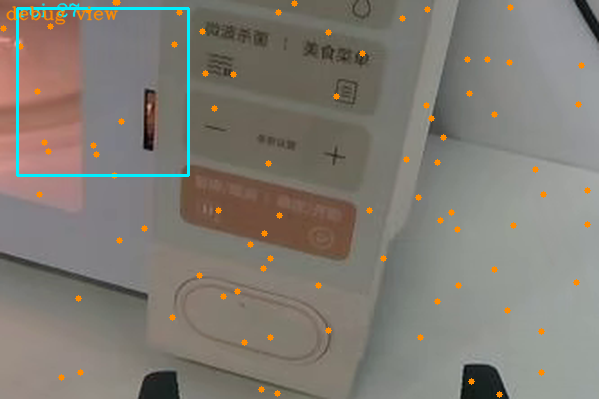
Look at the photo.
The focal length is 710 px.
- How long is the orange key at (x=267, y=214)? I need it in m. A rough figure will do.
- 0.06 m
